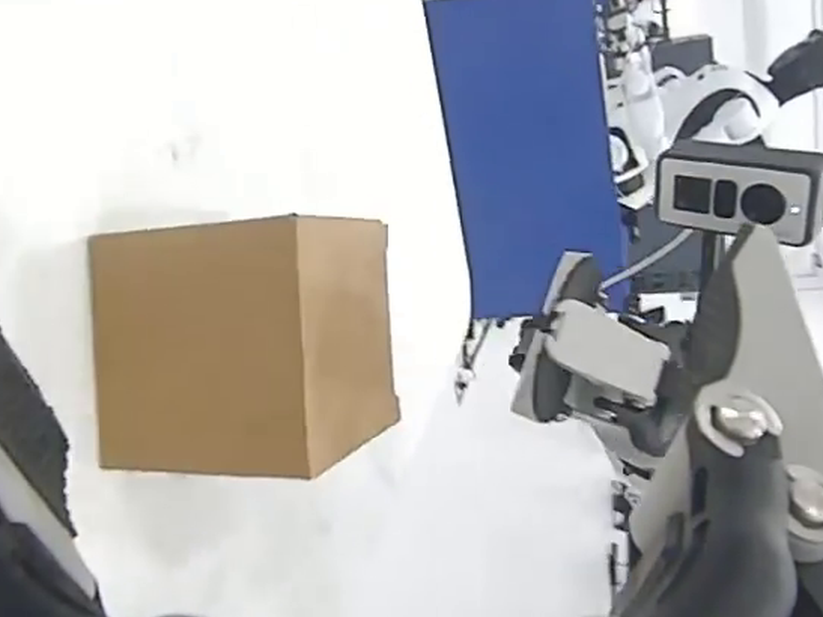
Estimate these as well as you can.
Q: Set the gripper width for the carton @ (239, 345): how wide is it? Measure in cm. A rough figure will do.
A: 10
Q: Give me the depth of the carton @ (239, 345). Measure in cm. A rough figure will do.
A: 23
